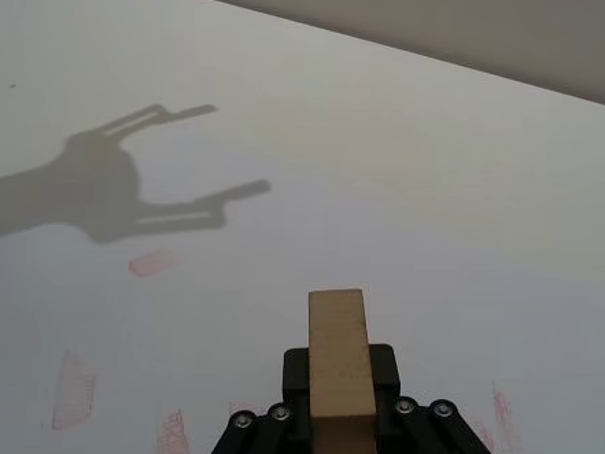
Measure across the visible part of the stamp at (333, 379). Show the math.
True span ≈ 1.8 cm
Opposite edges: (309, 381), (374, 377)
Apparent span = √((374 − 309)² + (381 − 377)²) = 65 px
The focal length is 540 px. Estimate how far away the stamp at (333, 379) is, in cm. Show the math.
Distance = focal length × true span / apparent span = 540 × 1.8 / 65 = 15.0 cm
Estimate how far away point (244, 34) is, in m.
0.404
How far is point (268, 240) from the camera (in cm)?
24.7
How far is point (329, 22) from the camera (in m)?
0.418
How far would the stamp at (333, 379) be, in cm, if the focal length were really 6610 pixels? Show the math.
Distance = focal length × true span / apparent span = 6610 × 1.8 / 65 = 183.0 cm
